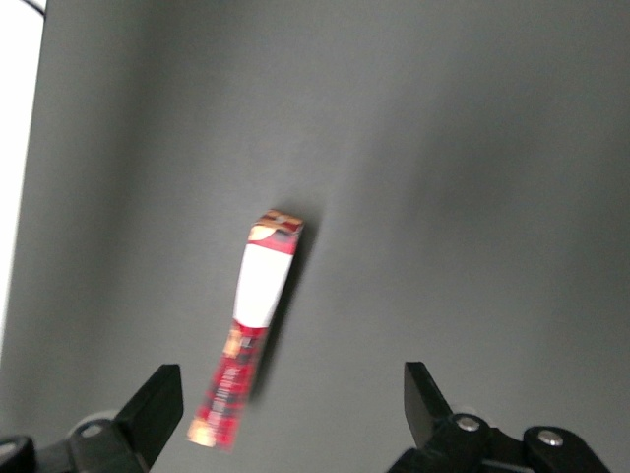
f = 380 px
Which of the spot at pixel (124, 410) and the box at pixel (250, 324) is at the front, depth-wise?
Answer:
spot at pixel (124, 410)
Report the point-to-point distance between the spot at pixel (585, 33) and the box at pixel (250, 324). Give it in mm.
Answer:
418
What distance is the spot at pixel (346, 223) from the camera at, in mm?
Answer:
412
